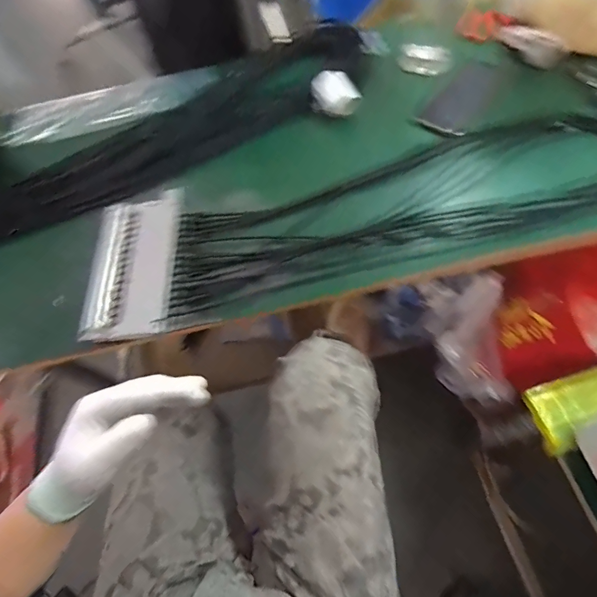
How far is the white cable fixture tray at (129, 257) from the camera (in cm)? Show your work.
Opposite edges: (157, 193), (127, 339)
Actual size: about 19.6 cm
Apparent size = sqrt((157 - 127)^2 + (339 - 193)^2) = 149 px
Focal length: about 390 px
Depth = focal length * actual size / apparent size = 390 * 19.6 / 149 = 51.3 cm
